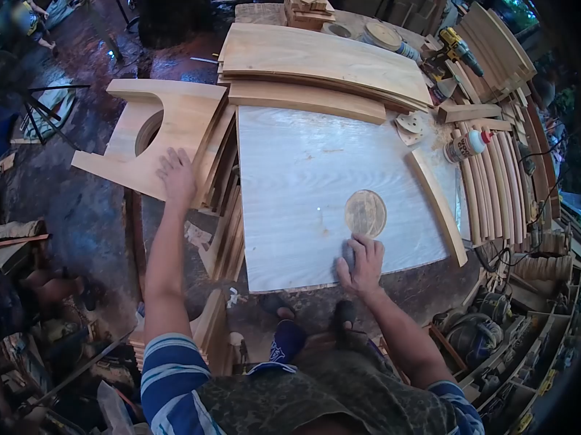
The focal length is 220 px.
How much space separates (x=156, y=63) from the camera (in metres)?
1.326

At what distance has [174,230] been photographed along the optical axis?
0.402 m

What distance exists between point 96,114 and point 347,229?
215.6cm

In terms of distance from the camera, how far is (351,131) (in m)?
0.532

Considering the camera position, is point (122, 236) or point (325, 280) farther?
point (122, 236)

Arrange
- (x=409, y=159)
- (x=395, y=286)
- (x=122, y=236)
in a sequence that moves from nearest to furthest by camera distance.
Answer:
(x=409, y=159)
(x=122, y=236)
(x=395, y=286)

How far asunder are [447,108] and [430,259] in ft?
1.643

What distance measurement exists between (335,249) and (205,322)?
0.732m

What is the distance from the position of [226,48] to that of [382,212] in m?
0.553

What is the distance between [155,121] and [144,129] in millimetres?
57

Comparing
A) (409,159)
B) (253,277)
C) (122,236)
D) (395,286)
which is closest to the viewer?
(253,277)

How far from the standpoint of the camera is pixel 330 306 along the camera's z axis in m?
1.268

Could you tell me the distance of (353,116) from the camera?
0.516 meters

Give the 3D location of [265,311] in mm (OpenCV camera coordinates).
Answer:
(-133, 539, 1196)

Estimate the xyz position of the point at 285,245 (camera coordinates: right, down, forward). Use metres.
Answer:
(-0.011, 0.059, 0.479)

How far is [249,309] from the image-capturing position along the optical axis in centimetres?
123.5

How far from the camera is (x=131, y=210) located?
4.153 ft

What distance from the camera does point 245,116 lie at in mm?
490

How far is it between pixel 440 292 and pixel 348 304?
0.971 metres

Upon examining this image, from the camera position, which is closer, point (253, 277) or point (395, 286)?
point (253, 277)

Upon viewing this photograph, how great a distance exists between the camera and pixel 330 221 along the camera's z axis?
49.9 centimetres

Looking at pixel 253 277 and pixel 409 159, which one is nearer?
pixel 253 277

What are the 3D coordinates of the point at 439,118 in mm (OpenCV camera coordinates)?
(515, -329, 581)
